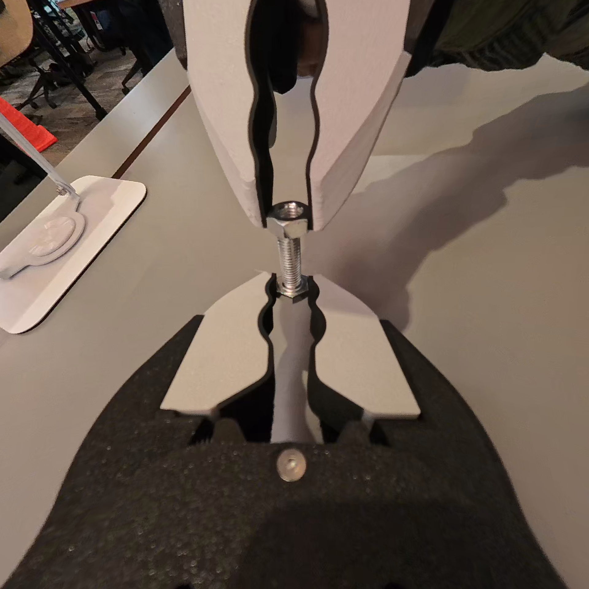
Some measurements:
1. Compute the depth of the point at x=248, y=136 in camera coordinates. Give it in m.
Around 0.083m
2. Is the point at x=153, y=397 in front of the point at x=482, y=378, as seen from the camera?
Yes
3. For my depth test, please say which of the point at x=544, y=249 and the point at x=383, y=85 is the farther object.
The point at x=544, y=249
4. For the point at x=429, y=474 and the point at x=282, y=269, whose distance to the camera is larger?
The point at x=282, y=269
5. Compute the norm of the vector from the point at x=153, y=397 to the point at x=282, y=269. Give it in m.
Around 0.071m
